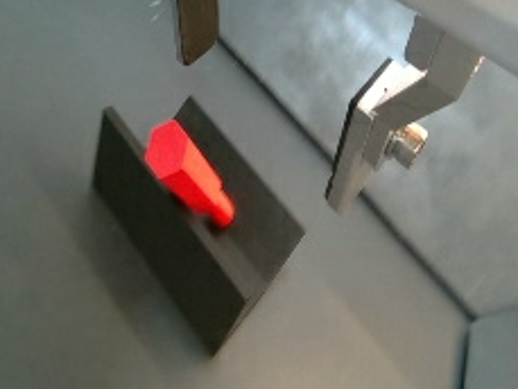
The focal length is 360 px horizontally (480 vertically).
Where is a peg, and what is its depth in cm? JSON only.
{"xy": [188, 173], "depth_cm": 17.0}
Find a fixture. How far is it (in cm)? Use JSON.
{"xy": [184, 252], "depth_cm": 19.8}
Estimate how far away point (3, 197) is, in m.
0.207
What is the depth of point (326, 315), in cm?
26.5
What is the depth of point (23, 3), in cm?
31.6
